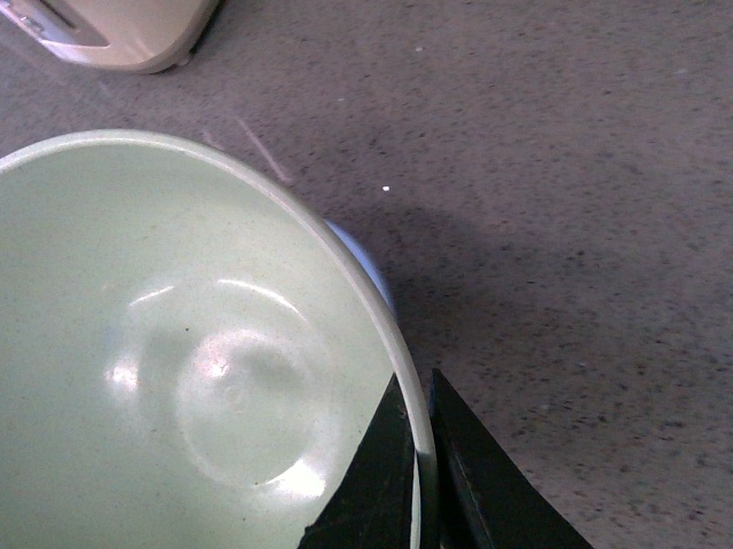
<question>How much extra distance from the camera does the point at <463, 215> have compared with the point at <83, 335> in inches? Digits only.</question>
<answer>4.0</answer>
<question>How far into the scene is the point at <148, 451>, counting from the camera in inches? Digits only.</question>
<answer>5.7</answer>
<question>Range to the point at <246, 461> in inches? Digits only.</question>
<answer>5.5</answer>
